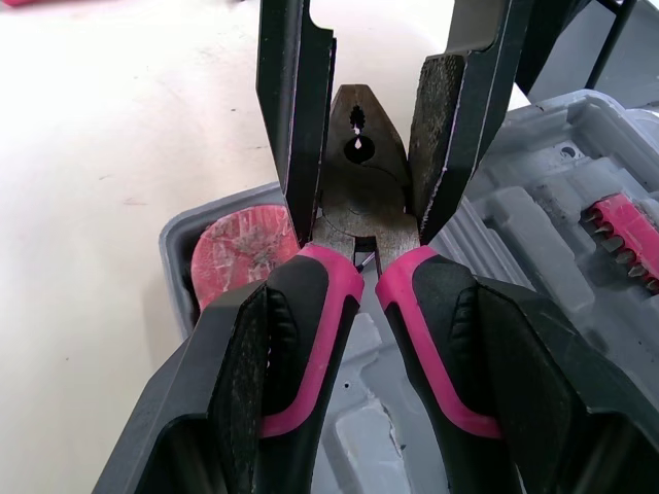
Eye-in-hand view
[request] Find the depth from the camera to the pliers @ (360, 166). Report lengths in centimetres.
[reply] around 10.8 centimetres
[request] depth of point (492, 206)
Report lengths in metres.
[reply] around 0.195 metres
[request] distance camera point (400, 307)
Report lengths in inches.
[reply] around 3.2 inches
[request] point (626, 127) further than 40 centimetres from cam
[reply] no
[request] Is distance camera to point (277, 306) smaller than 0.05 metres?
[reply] no
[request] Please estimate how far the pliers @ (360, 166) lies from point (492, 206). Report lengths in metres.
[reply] around 0.112 metres
